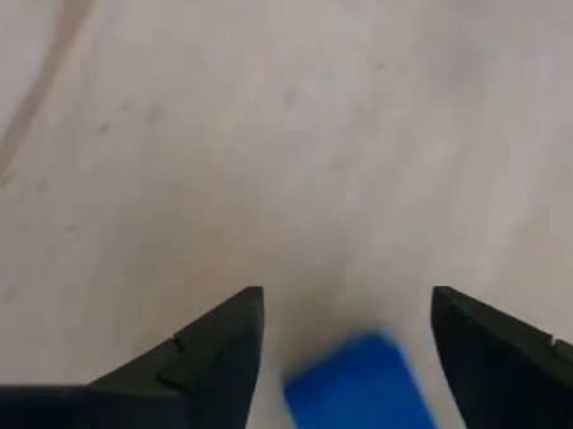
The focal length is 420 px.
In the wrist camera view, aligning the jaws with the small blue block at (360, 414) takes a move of 0.5 centimeters to the right and 3.5 centimeters down.
